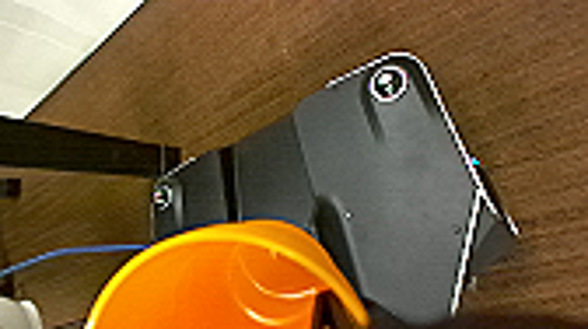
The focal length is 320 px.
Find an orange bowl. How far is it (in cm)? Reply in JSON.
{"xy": [229, 274], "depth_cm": 15.4}
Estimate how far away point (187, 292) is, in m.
0.139
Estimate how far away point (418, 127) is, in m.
0.454
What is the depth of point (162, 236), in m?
0.712
